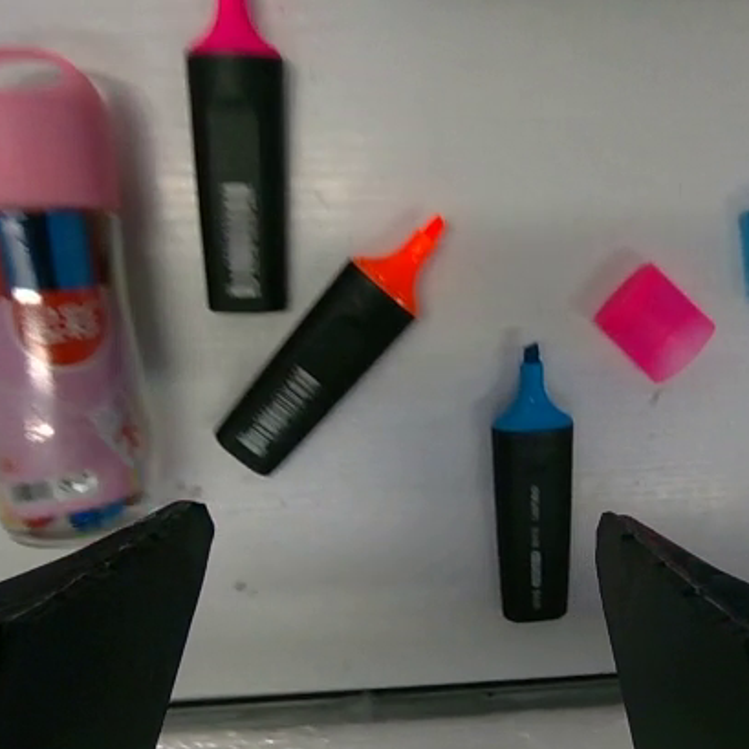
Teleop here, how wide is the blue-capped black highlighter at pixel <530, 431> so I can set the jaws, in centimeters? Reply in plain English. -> From the image, the width of the blue-capped black highlighter at pixel <530, 431> is estimated at 2.5 centimeters.
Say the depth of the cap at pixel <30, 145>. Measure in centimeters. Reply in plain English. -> In camera coordinates, the cap at pixel <30, 145> has a depth of 18.3 centimeters.
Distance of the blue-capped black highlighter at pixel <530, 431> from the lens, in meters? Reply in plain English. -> Relative to the camera, the blue-capped black highlighter at pixel <530, 431> sits at a depth of 0.234 meters.
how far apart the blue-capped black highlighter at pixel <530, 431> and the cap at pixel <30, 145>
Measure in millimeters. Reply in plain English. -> The actual distance between the blue-capped black highlighter at pixel <530, 431> and the cap at pixel <30, 145> is close to 162 millimeters.
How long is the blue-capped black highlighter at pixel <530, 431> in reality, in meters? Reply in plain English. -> The length of the blue-capped black highlighter at pixel <530, 431> is about 0.098 meters.
